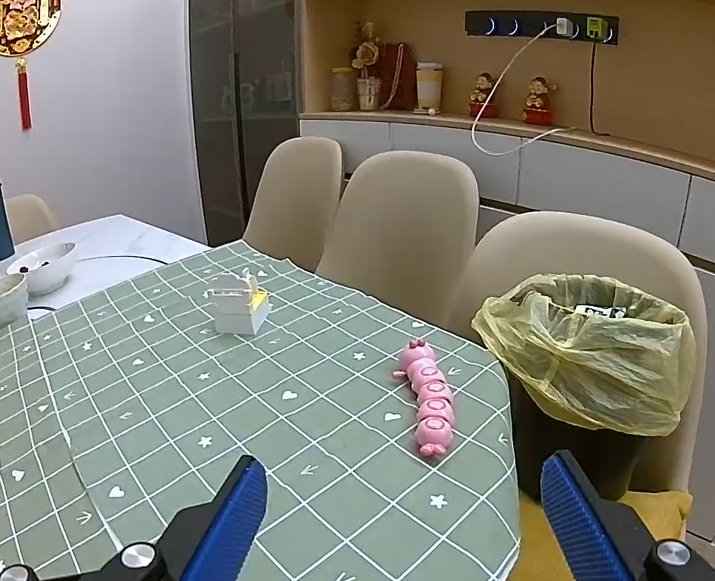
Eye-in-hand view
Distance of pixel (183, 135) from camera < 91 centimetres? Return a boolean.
false
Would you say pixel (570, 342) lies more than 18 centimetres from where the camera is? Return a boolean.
true
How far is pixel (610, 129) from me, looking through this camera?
Estimated at 110.8 centimetres.
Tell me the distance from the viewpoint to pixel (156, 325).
60.3 centimetres.
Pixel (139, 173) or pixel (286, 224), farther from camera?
Pixel (139, 173), it's more distant.
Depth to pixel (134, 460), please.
Approximately 37.4 centimetres.
